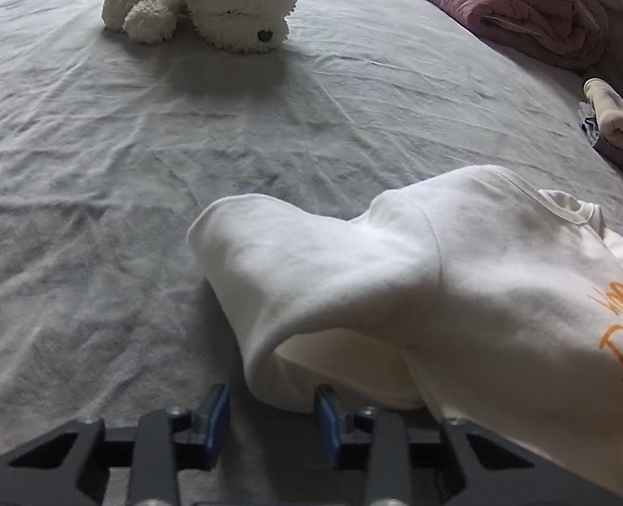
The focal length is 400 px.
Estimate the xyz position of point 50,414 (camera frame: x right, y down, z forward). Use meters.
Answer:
(-0.113, 0.069, 0.138)

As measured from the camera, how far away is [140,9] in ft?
1.250

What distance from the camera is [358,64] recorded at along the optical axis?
45.8 centimetres

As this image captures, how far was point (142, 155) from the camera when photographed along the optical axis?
26.0 cm

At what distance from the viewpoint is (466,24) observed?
2.701 feet

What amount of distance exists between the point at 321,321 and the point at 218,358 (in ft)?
0.217

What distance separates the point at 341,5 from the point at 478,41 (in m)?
0.325

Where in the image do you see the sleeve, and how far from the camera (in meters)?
(302, 285), 0.143 meters

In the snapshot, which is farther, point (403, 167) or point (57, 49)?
point (57, 49)

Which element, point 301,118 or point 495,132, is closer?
point 301,118

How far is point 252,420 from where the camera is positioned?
160 millimetres

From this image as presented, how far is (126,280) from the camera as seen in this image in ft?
0.627

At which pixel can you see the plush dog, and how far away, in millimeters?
(210,6), 379 millimeters

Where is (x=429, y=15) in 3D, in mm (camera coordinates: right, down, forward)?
(295, -575, 821)

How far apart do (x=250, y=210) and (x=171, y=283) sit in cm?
6.0

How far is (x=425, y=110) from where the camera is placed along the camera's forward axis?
0.412 m

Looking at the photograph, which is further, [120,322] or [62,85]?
[62,85]

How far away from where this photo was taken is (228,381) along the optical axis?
0.555ft

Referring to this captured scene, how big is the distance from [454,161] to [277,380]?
283 millimetres
